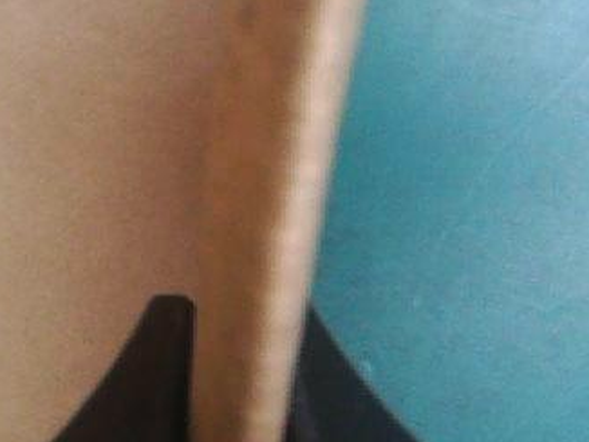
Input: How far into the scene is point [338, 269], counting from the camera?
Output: 16.9 centimeters.
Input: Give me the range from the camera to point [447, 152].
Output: 16.0 centimeters.
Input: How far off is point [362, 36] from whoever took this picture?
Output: 15.3 centimeters.
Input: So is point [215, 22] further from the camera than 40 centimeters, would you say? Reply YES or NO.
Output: NO.
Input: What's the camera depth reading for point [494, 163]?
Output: 16.0 centimeters.
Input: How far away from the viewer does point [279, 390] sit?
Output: 10.1 centimeters.
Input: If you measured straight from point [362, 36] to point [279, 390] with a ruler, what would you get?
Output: 7.4 centimeters.
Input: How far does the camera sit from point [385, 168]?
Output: 16.1 centimeters.
